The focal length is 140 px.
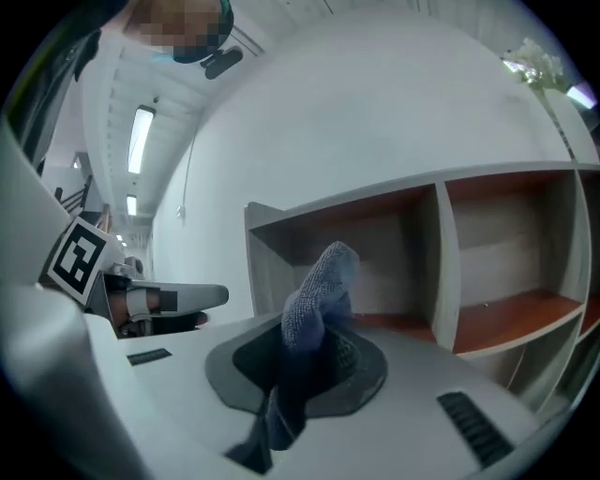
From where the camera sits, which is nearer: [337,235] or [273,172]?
[337,235]

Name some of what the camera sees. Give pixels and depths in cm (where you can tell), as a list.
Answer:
- cloth (317, 294): 7.6 cm
- shelf (487, 273)

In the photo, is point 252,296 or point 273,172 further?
point 273,172

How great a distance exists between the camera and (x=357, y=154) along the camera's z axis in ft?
0.946

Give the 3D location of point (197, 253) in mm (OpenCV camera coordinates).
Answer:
(-603, 89, 715)

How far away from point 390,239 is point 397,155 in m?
0.184

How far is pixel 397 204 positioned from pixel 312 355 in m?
0.220

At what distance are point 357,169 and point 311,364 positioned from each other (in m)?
0.343

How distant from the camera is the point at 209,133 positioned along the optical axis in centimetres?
78.0

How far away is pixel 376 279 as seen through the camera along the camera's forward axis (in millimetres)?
263

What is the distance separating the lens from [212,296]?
0.474 feet

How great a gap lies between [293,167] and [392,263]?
0.348 meters

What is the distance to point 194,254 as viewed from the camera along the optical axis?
739 millimetres

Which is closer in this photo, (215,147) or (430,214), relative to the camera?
(430,214)

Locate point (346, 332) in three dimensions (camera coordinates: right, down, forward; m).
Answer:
(0.023, 0.049, 0.064)

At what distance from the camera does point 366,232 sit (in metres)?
0.277

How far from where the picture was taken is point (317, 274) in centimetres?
8.8

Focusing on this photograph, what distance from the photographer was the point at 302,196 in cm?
36.1
